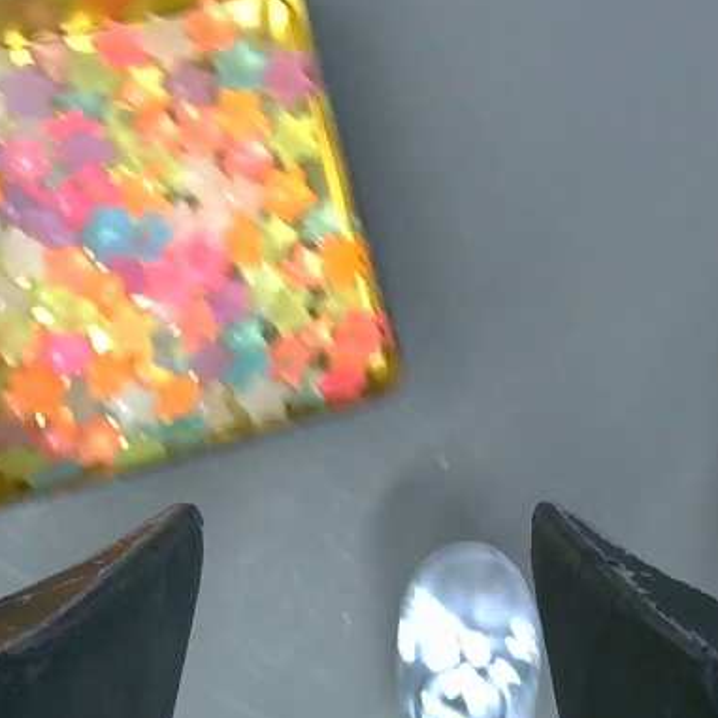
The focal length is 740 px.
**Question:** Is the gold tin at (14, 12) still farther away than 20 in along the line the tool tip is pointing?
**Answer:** No

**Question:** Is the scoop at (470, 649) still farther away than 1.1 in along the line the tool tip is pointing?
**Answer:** Yes

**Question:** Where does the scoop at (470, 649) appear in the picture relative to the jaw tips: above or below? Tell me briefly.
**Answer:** The scoop at (470, 649) appears below the jaw tips in the picture.

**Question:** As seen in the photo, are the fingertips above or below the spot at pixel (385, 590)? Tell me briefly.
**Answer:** In the photo, the fingertips are above the spot at pixel (385, 590).

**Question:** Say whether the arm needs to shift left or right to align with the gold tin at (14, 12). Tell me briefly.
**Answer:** Left for the gold tin at (14, 12).

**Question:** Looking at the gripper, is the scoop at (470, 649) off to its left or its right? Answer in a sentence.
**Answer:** Pretty sure it's right.

